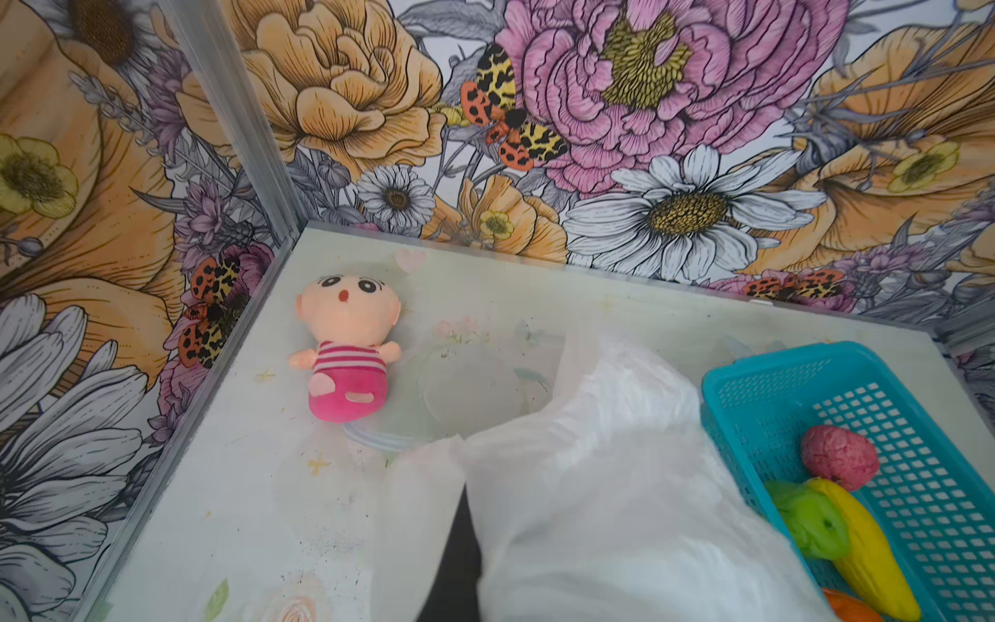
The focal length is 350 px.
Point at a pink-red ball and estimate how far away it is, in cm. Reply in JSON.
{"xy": [839, 456], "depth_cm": 42.6}
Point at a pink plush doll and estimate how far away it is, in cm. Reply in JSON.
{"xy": [343, 350], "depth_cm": 41.6}
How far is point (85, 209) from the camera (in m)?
0.312
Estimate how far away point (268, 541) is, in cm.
37.0
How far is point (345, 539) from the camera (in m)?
0.377
